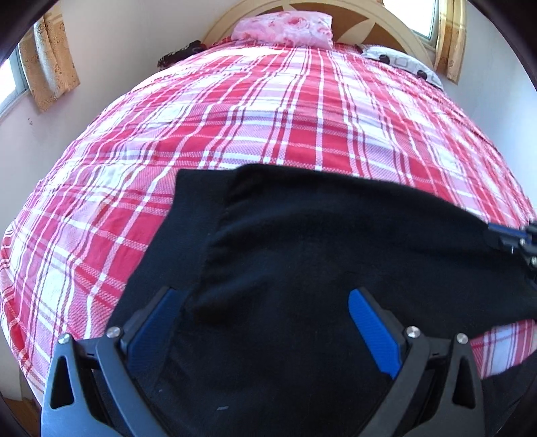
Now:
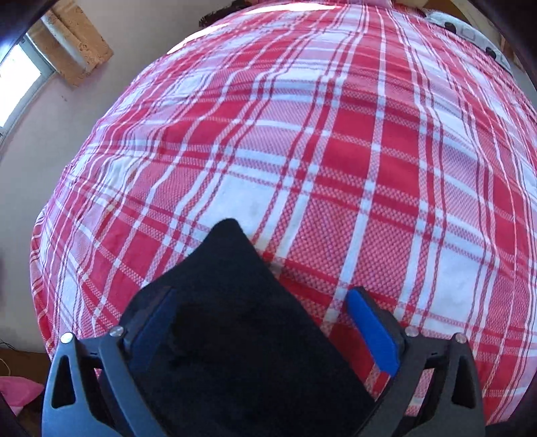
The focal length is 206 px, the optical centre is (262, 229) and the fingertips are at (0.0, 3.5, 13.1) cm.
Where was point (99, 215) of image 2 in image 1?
[94, 208]
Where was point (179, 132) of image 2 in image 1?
[171, 144]
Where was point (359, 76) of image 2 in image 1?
[304, 107]
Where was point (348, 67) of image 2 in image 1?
[295, 101]
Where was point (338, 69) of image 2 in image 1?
[288, 103]
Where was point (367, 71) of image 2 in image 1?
[309, 103]
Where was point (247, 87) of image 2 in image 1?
[223, 115]
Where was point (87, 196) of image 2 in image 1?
[76, 197]
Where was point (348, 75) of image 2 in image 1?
[296, 107]
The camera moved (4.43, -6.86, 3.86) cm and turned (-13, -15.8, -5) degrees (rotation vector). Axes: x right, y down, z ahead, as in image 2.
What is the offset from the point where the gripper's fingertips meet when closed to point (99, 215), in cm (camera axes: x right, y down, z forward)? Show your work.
Match in image 1: (94, 208)
Lens distortion: noticeable, but triangulation still works here
Corrected for the turn = (94, 208) rotated by (13, 15.8, 5) degrees = (171, 155)
Disparity in x = 171 − 99 = 72 px
Pixels from centre = 171 − 262 = -91 px
Depth = (focal length × move right − pixels from centre × move ahead) ÷ disparity = (206 × 4.43 − (-91) × 3.86) ÷ 72 = (912.58 − (-351.26)) ÷ 72 = 1263.84 ÷ 72 = 17.6 cm
Right of the camera ≈ -18.2 cm
Down from the camera ≈ -1.5 cm
Offset = (right, down, depth) − fingertips = (-18.2, -1.5, 17.6) − (0.0, 3.5, 13.1) = (-18.2, -5.0, 4.5) cm
Between the fingers? no
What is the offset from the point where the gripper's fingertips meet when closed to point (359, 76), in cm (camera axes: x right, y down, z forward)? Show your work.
Match in image 1: (304, 107)
Lens distortion: too large to triangulate
Depth by eye ≈ 15.5 cm
Right of the camera ≈ 10.3 cm
Down from the camera ≈ -16.2 cm
Offset = (right, down, depth) − fingertips = (10.3, -16.2, 15.5) − (0.0, 3.5, 13.1) = (10.3, -19.7, 2.4) cm
Between the fingers? no
